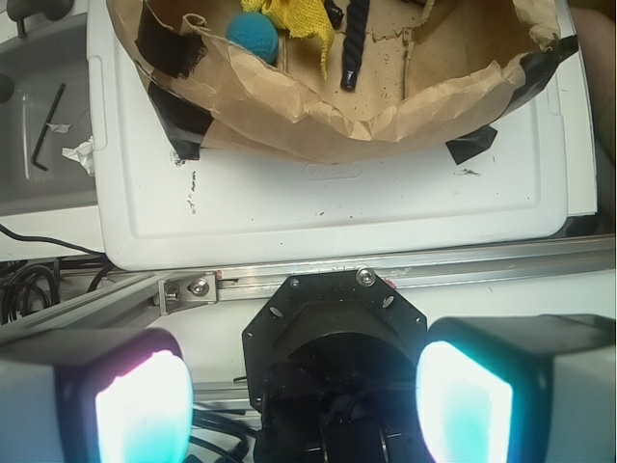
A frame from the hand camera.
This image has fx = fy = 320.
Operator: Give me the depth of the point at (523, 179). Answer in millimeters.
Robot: 264 millimeters
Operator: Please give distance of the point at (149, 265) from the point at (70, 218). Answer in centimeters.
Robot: 9.2 centimeters
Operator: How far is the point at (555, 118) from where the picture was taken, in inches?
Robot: 10.4 inches
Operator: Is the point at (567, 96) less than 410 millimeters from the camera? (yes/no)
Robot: yes
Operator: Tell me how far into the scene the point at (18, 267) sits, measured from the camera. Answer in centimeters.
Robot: 28.1 centimeters
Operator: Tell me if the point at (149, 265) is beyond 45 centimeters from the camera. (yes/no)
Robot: no
